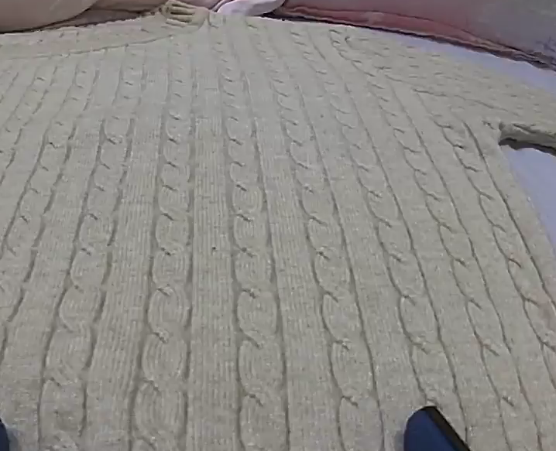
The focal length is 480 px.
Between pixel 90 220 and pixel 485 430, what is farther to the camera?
pixel 90 220

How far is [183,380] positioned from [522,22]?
0.49 metres

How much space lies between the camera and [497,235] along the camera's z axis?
0.19 meters

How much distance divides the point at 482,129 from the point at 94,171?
0.21m

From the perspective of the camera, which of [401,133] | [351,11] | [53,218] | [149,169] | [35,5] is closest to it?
[53,218]

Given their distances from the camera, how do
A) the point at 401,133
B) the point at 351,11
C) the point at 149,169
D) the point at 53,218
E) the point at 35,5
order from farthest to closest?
the point at 351,11
the point at 35,5
the point at 401,133
the point at 149,169
the point at 53,218

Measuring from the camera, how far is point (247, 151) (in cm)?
22.1

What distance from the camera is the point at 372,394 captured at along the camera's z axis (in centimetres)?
13.1

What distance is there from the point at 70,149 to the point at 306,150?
11.3 centimetres

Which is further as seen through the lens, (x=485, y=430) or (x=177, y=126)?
(x=177, y=126)

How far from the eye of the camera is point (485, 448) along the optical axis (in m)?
0.12

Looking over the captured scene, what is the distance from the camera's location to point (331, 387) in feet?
0.43

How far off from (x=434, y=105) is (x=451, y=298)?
0.16m

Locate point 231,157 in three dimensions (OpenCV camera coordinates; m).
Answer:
(-0.020, -0.031, 0.216)

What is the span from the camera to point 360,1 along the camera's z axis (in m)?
0.42

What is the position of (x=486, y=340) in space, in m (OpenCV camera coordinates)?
(0.073, 0.037, 0.150)

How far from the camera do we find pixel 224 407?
0.12m

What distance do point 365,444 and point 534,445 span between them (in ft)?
0.19

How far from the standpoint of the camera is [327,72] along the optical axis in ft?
1.02

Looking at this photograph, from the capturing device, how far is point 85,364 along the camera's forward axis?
0.13 m

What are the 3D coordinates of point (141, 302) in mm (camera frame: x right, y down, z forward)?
(-43, 24, 146)

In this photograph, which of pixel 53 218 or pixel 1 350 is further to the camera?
pixel 53 218

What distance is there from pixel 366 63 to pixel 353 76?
0.097 feet
